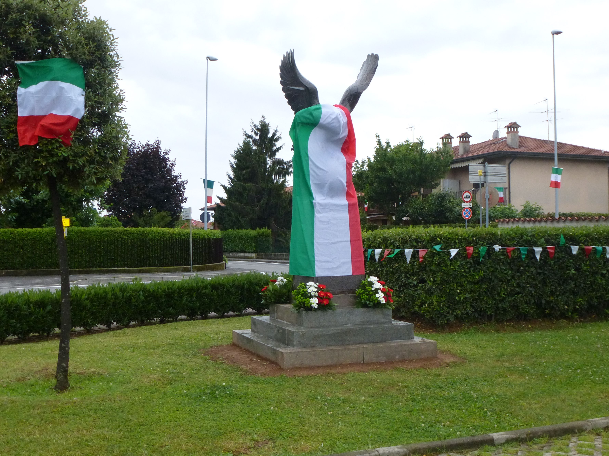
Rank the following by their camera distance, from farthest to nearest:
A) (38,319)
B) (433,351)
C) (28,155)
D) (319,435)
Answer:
(38,319) > (433,351) > (28,155) > (319,435)

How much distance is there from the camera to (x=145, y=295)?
11732 millimetres

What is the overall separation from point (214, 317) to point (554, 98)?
21456 mm

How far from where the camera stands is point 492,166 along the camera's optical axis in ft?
51.9

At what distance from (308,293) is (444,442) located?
3541 millimetres

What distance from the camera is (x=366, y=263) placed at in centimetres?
1258

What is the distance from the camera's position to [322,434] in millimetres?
4967

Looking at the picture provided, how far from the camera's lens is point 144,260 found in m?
27.4

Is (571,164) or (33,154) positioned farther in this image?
(571,164)

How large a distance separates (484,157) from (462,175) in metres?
2.54

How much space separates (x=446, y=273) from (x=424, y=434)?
637cm

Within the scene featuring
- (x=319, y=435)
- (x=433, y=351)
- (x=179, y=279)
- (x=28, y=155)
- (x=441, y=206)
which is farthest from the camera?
(x=441, y=206)

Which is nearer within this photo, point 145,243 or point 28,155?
point 28,155

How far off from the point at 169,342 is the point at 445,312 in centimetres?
526

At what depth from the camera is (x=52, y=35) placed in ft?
20.5

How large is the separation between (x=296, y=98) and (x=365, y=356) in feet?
13.8

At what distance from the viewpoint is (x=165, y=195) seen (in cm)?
4509

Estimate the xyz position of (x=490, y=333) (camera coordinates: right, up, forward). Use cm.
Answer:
(359, -203, 1082)

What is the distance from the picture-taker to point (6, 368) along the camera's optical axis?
743cm

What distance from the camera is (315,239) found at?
27.7 feet

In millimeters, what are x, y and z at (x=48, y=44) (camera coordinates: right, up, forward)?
(-2833, 2041, 6288)

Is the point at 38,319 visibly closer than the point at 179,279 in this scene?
Yes

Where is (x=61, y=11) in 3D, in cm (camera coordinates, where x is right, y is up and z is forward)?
(-267, 238, 622)
